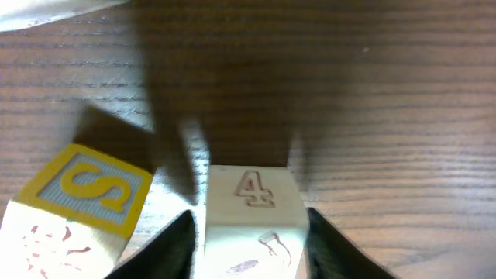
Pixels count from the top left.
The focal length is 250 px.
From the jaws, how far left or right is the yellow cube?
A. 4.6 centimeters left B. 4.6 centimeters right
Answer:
A. 4.6 centimeters left
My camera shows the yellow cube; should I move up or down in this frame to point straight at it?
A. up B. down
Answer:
A. up
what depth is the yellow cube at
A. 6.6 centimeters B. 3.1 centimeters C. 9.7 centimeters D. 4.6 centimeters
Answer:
A. 6.6 centimeters
